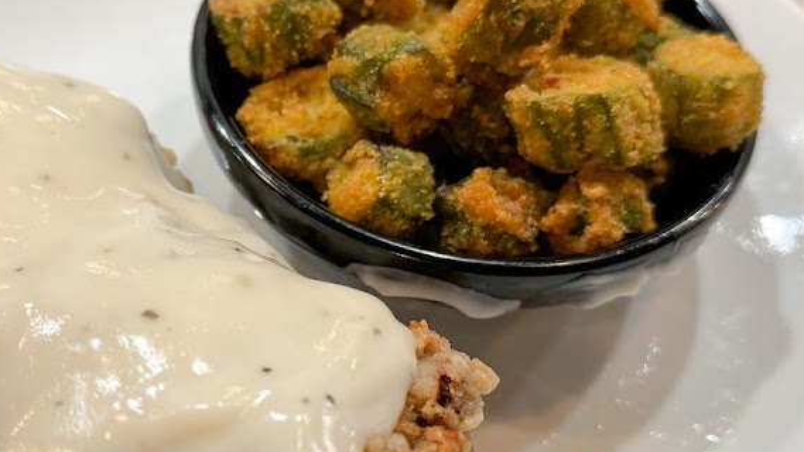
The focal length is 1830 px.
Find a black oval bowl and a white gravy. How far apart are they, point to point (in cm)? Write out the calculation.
Black oval bowl: at (431, 266), depth ~ 35.7 cm
White gravy: at (44, 300), depth ~ 31.4 cm
Difference in the image plane ~ 7.0 cm
Depth difference = 35.7 - 31.4 = 4.3 cm
Straight-line distance = sqrt(difference in the image plane**2 + depth difference**2) = sqrt(7.0**2 + 4.3**2) = 8.2 cm
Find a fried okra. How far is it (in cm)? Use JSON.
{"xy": [585, 113], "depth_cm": 35.4}
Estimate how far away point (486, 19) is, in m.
0.36
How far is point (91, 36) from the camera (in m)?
0.46
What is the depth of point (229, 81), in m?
0.39
